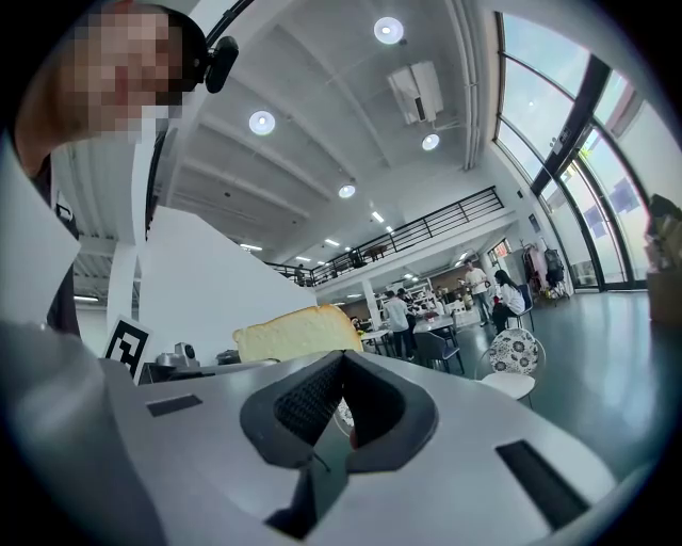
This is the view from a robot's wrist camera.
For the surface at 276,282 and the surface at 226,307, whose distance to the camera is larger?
surface at 276,282
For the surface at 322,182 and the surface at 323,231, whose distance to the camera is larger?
surface at 323,231
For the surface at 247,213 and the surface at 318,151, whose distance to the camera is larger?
surface at 247,213
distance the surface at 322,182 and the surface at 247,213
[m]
3.36
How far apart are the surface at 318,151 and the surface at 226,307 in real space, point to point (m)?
5.06
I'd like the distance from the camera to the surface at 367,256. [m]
6.11
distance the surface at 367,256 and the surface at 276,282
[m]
3.62
